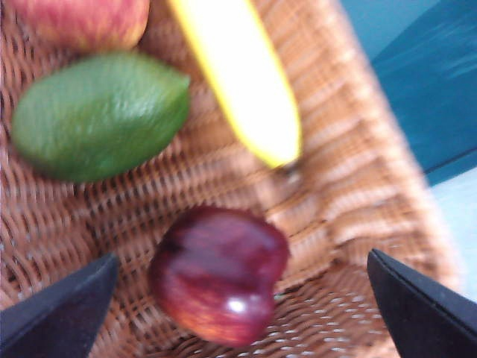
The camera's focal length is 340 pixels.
<question>Given a maximum jaw aperture of 10 cm, is the glossy dark maroon plum too wide to be grasped between the jaws? Return a boolean.</question>
<answer>false</answer>
<question>To get to the green fruit at (103,115) in this view, which way must the glossy dark maroon plum slide, left or right?</question>
<answer>left</answer>
<question>Would a person carrying the glossy dark maroon plum over to the apple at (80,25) have to move it toward the right or the left side of the photo?</question>
<answer>left</answer>
<question>Which vertical direction in the frame gets the green fruit at (103,115) over to the glossy dark maroon plum?</question>
<answer>down</answer>
